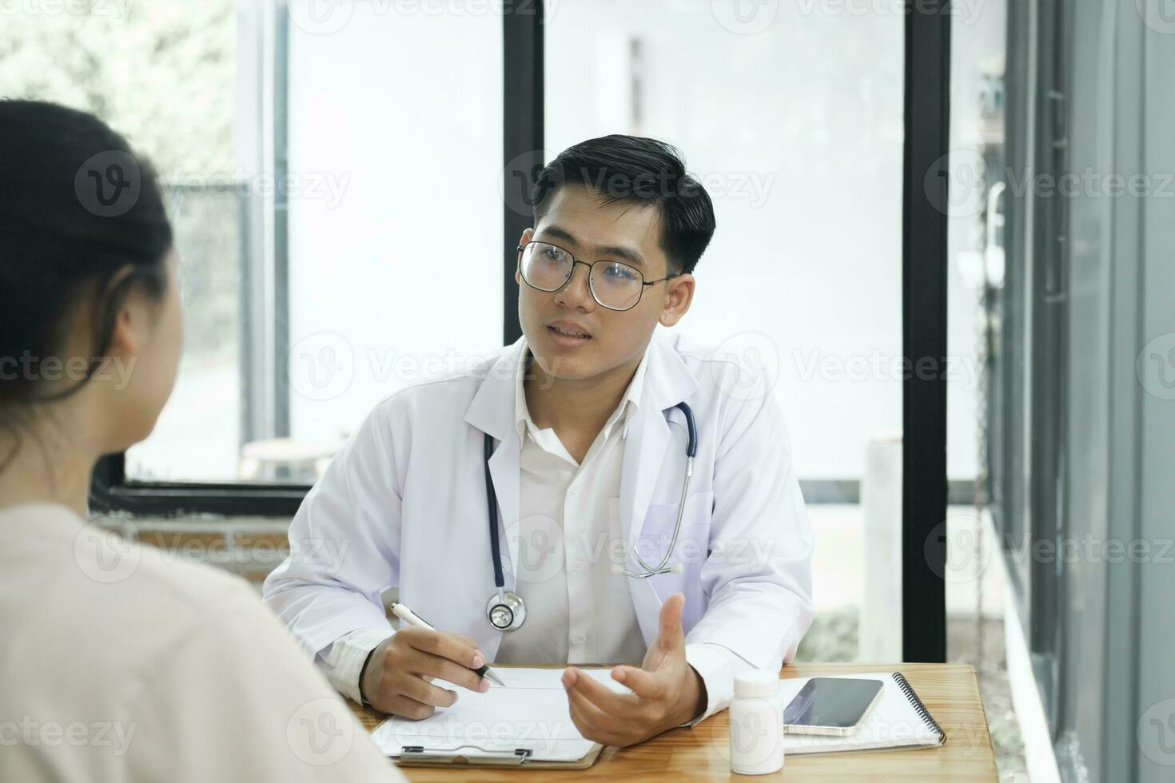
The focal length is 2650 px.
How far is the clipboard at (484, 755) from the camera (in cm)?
247.0
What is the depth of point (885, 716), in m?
2.512
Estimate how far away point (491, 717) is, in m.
2.534
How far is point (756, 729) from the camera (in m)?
2.440
